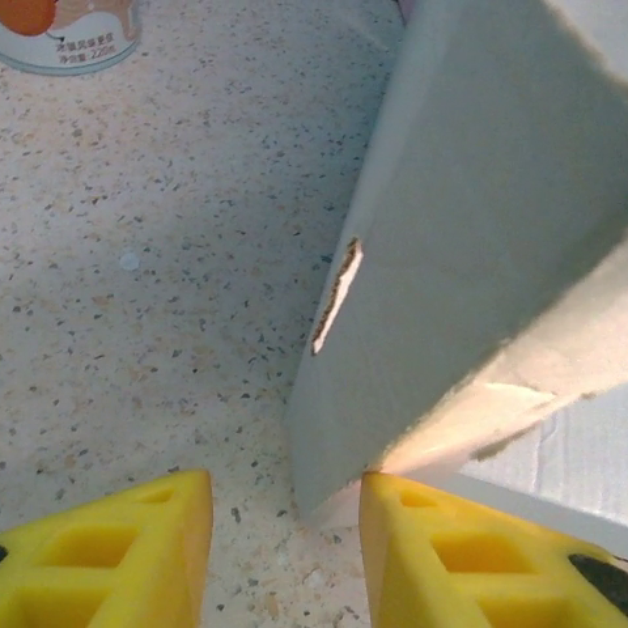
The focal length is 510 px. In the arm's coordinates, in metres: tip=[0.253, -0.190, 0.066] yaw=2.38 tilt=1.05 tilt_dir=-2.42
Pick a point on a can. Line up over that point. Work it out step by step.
Can: at (59, 38)
Where the gripper would land: (256, 546)
Offset right in the image ≈ -0.094 m
Offset up in the image ≈ 0.192 m
Image right, in the arm's axes = (cos(yaw), sin(yaw)) = (cos(2.38), sin(2.38)) = (-0.724, 0.690)
Image up, in the arm's axes = (-sin(yaw), cos(yaw)) = (-0.690, -0.724)
Move = offset right × image right + offset up × image up = -0.094 × (-0.724, 0.690) + 0.192 × (-0.690, -0.724) = (-0.064, -0.204) m
Goal = tip + move = (0.253, -0.190) + (-0.064, -0.204) = (0.189, -0.394) m
Distance to move = √((-0.064)² + (-0.204)²) = 0.214 m
Already lined up (within 0.02 m)? 0.214 ≥ 0.02, so no
